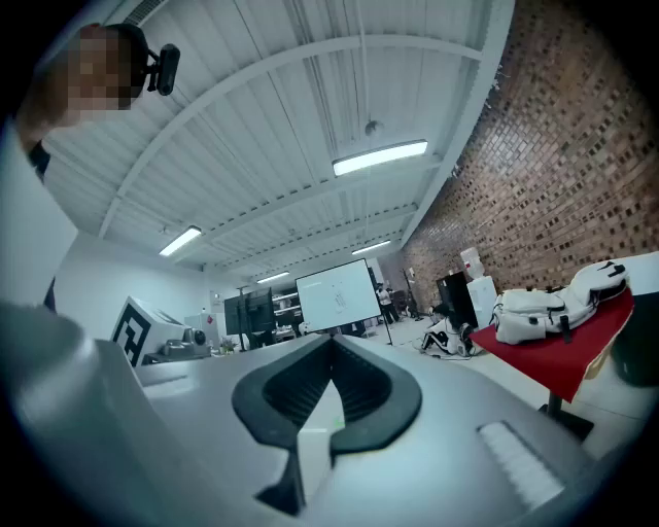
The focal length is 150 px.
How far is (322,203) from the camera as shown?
2.750m

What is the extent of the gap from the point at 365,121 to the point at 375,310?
244.1 cm

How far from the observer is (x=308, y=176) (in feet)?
6.818

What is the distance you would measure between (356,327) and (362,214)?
2.583 metres

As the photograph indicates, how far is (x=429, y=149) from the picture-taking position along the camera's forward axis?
6.264 ft

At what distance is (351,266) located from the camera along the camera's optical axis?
2384mm

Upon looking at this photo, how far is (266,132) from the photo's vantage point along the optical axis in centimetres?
130.0

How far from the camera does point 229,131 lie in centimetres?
113.4

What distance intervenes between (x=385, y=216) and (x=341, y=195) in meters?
1.393

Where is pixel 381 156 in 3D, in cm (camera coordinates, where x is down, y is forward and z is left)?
(-114.2, 150.8, -54.8)

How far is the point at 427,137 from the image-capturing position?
5.513ft

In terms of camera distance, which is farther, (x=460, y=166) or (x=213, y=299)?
(x=213, y=299)

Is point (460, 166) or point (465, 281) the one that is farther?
point (465, 281)

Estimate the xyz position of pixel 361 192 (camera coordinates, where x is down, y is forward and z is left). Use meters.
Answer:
(-1.221, 2.700, -0.545)

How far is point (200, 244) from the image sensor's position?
8.077 ft

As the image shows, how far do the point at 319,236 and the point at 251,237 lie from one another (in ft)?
5.084

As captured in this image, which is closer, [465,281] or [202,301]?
[465,281]
